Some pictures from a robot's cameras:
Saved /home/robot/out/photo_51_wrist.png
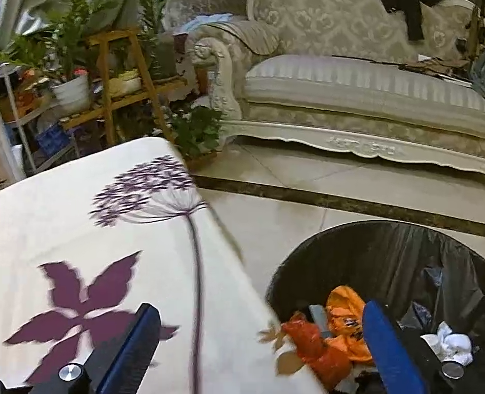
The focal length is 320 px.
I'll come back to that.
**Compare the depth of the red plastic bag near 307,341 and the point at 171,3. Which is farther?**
The point at 171,3

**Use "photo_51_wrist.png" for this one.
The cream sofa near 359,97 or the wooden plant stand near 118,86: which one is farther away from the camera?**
The cream sofa

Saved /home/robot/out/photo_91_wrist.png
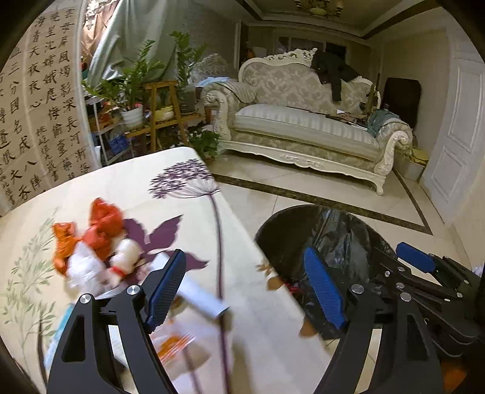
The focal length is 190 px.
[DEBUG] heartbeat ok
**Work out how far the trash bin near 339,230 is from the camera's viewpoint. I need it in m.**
Approximately 0.36 m

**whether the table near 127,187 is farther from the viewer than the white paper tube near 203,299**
Yes

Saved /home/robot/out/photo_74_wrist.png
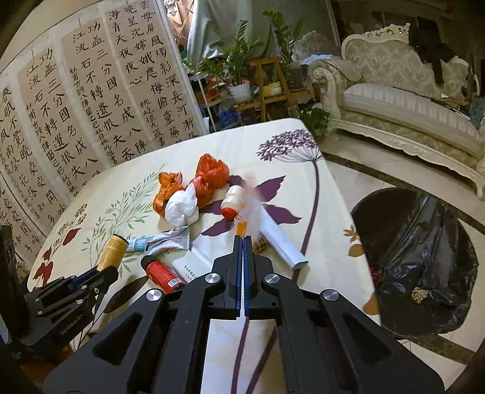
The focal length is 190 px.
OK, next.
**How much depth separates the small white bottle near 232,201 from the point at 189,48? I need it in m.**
Approximately 0.74 m

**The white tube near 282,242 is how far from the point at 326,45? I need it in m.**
Approximately 4.07 m

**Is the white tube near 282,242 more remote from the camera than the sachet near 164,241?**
No

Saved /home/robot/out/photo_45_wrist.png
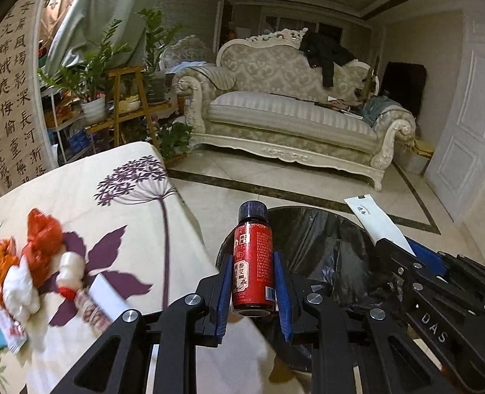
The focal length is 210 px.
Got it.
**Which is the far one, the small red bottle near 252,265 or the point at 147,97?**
The point at 147,97

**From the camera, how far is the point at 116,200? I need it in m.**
Approximately 0.23 m

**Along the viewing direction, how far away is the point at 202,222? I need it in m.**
Approximately 1.07 m

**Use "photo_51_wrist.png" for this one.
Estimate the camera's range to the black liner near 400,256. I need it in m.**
Approximately 0.34 m

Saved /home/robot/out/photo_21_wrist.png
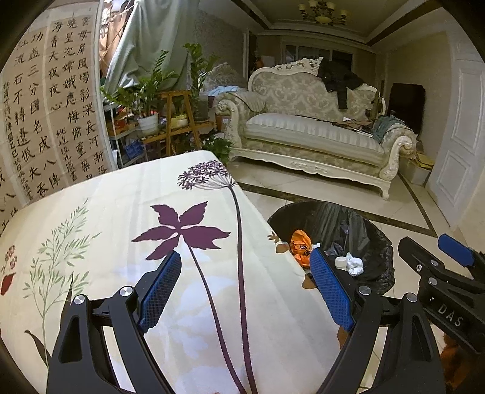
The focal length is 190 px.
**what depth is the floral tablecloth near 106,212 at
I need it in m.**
Approximately 0.27 m

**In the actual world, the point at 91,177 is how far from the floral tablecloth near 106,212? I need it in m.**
Approximately 0.84 m

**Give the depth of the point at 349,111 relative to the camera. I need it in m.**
Approximately 1.59 m

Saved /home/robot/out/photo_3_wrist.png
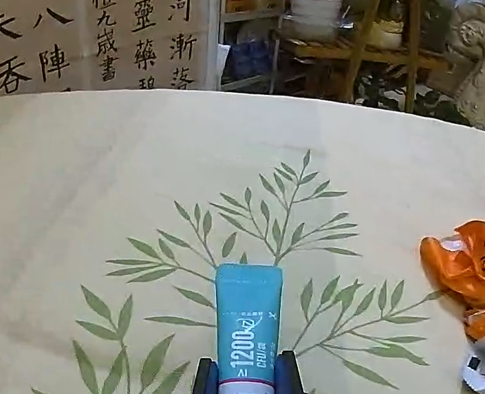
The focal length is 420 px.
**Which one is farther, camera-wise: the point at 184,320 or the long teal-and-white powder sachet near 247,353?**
The point at 184,320

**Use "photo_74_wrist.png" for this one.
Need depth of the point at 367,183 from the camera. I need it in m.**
Approximately 1.01 m

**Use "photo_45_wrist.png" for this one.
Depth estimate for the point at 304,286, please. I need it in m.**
Approximately 0.09 m

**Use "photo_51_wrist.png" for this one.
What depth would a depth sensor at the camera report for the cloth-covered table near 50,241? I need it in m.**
Approximately 0.26 m

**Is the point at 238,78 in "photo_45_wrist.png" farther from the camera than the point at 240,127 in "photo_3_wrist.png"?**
Yes

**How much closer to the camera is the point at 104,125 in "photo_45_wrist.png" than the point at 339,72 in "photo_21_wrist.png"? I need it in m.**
0.54 m

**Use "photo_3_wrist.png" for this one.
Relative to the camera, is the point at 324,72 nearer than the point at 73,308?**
No

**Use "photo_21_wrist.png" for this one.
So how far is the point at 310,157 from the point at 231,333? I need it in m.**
Approximately 1.55 m

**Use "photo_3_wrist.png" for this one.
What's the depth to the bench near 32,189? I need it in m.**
Approximately 0.26 m

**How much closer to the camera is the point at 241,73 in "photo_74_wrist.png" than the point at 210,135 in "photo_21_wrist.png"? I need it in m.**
1.41 m

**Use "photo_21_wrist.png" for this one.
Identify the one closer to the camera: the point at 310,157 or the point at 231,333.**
The point at 231,333

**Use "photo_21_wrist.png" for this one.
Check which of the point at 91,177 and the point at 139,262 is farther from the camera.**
The point at 91,177

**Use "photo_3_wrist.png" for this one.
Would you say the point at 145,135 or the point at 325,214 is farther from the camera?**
The point at 145,135

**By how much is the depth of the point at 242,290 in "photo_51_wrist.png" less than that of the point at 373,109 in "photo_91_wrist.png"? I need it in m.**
1.15 m

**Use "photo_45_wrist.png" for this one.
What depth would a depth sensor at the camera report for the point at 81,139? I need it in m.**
Approximately 1.05 m

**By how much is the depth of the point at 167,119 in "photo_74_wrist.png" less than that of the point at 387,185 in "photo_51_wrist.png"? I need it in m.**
0.41 m

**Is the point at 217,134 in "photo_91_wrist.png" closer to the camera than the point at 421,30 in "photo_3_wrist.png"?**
No

